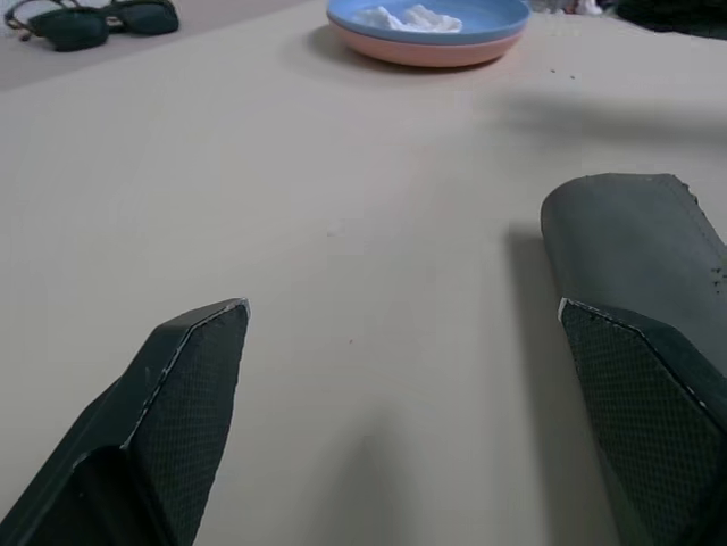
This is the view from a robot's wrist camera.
| foreground pick, the spot at (180,30) vs the spot at (337,451) | The spot at (337,451) |
| Distance (the spot at (178,322), the spot at (464,233)) | 170 mm |
| estimated 3D distance, the spot at (180,30) to the spot at (337,451) | 526 mm |
| camera distance the spot at (464,233) minus the spot at (383,421) | 76 mm |
| the spot at (518,406) depth | 153 mm |
